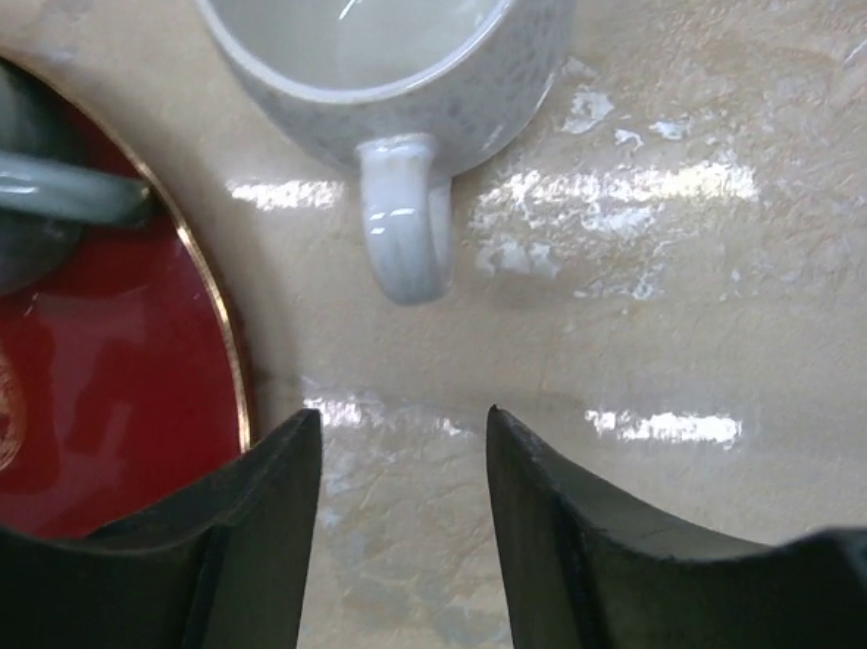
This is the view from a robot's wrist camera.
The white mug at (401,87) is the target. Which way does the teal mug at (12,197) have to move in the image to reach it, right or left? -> right
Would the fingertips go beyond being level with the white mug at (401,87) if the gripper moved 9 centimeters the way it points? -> Yes.
